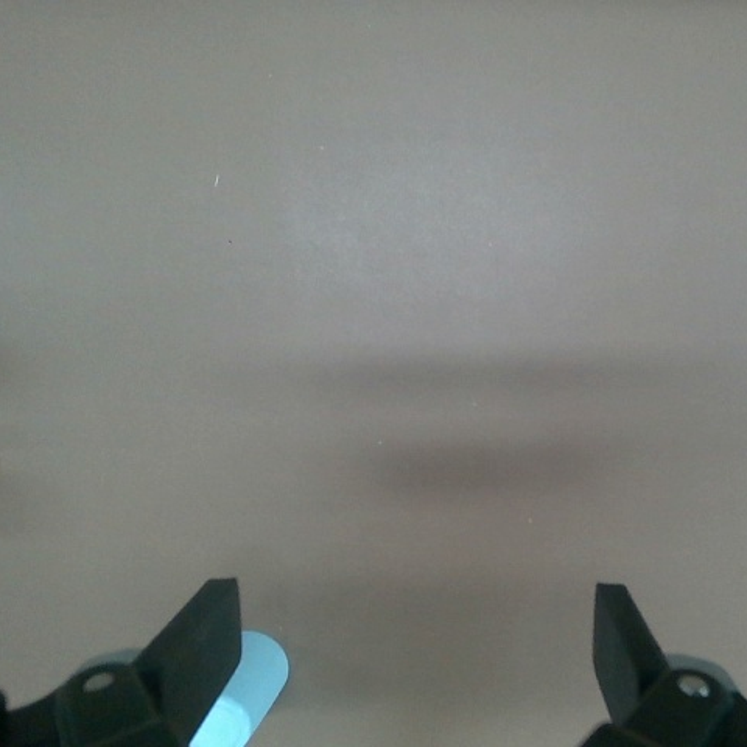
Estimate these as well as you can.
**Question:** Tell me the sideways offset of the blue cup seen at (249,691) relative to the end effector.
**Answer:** left: 163 mm

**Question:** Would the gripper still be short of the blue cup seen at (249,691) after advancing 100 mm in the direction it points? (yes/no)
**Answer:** yes

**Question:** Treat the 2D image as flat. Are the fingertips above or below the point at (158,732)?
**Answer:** above

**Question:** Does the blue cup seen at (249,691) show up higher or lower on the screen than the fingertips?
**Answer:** lower

